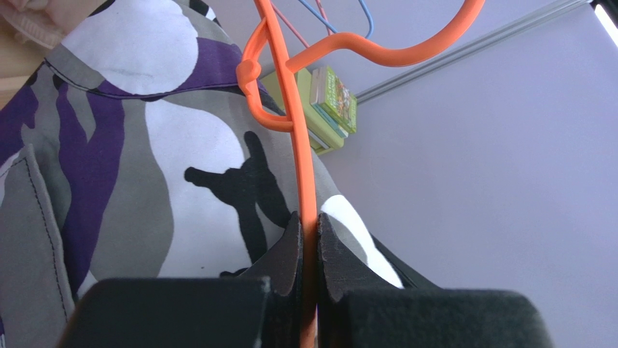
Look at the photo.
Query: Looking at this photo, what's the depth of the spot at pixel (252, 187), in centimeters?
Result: 14.8 cm
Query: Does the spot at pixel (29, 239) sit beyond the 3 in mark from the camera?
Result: yes
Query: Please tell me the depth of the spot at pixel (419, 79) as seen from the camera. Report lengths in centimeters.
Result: 103.4 cm
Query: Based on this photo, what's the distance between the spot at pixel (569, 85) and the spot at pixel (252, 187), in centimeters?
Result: 98.3 cm
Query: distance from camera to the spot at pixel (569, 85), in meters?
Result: 0.802 m
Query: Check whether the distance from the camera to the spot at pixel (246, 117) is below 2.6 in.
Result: no
